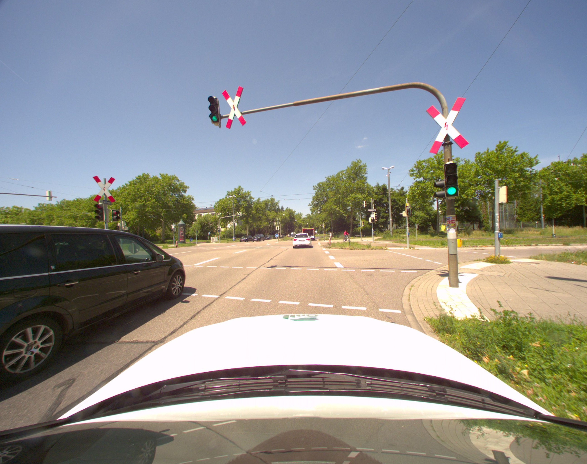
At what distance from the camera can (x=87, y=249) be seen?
3.26 meters

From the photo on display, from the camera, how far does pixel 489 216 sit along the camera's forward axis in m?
41.8

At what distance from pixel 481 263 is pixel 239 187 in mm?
56177

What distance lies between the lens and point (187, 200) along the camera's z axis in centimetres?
5165

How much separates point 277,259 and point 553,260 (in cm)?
1171

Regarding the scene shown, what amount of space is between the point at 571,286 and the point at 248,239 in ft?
156

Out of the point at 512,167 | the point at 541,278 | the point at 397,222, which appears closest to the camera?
the point at 541,278

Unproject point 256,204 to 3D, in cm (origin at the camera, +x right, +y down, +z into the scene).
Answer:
(-1152, -860, 6880)

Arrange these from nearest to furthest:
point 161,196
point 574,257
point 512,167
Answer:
point 574,257 → point 512,167 → point 161,196

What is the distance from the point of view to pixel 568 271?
6428mm

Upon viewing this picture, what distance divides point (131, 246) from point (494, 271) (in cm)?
995

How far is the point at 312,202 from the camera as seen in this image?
170ft

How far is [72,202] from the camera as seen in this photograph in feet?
232

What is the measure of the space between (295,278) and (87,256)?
5.14 meters

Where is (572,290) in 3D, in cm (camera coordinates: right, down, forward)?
(614, 128, 471)

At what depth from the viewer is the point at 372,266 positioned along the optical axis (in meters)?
8.90

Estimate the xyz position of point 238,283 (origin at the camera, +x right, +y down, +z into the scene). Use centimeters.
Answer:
(-164, 154, 670)

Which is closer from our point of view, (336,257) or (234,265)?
(234,265)

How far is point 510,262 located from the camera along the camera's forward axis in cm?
816

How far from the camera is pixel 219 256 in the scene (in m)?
14.8

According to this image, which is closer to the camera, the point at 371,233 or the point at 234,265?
the point at 234,265

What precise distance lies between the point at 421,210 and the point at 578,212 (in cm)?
2660

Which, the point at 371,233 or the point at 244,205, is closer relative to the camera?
the point at 371,233
